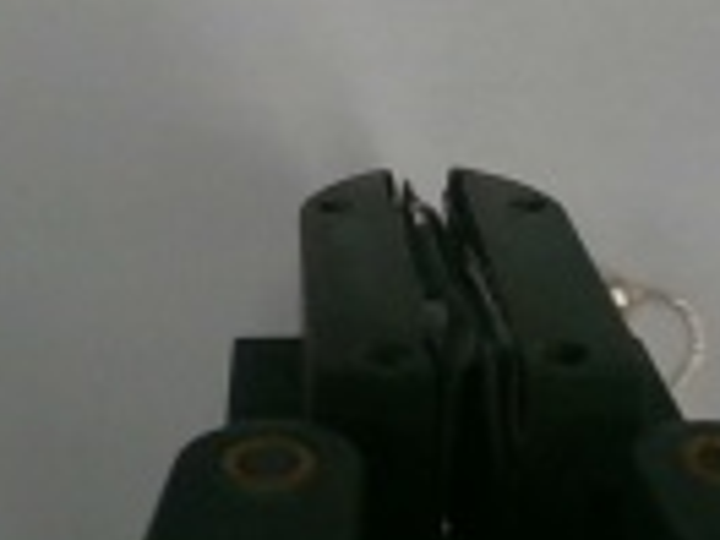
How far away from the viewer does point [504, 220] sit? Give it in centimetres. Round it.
Around 10 cm.

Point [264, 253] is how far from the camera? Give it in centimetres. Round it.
Its depth is about 14 cm.

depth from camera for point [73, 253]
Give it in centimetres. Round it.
About 14 cm from the camera.

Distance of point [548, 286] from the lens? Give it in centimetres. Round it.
Close to 9 cm.

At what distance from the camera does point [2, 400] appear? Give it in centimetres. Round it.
I'd estimate 14 cm.

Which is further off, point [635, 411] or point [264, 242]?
I'd go with point [264, 242].

